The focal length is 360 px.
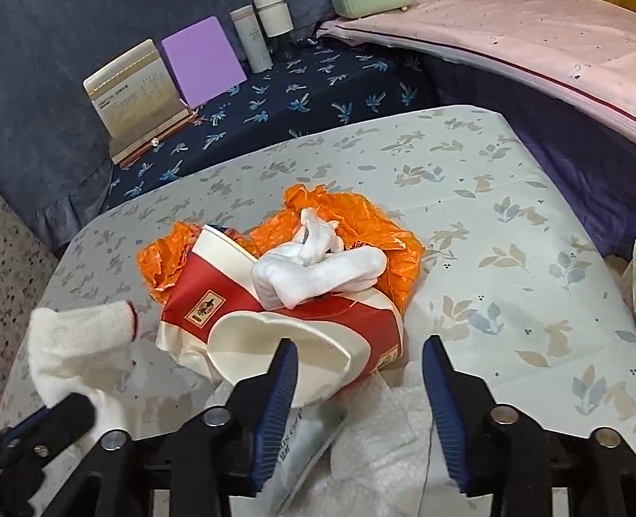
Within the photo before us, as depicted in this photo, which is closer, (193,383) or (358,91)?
(193,383)

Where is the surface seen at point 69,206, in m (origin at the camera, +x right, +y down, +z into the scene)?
(-0.671, -0.137, 0.781)

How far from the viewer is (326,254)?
22.7 cm

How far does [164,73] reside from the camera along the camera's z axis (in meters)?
0.77

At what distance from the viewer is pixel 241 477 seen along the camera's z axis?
0.06 m

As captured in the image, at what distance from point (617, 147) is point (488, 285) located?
40.6cm

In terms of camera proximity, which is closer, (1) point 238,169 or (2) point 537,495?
(2) point 537,495

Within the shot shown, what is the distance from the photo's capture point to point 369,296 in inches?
7.59

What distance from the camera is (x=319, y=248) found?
0.22 metres

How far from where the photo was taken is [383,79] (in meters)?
0.66

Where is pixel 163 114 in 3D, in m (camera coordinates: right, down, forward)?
(-0.373, -0.335, 0.742)

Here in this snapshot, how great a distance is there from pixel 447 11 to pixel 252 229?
709mm

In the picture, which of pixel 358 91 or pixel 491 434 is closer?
pixel 491 434

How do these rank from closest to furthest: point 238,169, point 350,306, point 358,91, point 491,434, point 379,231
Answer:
point 491,434 → point 350,306 → point 379,231 → point 238,169 → point 358,91

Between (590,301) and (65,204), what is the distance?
1049 millimetres

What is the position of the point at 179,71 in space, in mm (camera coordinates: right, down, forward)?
(-366, -470, 777)

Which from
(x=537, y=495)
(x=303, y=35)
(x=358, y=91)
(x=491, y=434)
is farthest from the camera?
(x=303, y=35)

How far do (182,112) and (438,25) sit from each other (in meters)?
0.56

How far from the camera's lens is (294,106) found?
0.62 m

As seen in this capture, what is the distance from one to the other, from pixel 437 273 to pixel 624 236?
1.700 feet

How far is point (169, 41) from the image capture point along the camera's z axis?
2.472ft

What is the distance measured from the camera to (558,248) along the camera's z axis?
0.21 meters

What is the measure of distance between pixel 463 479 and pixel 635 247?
0.23m
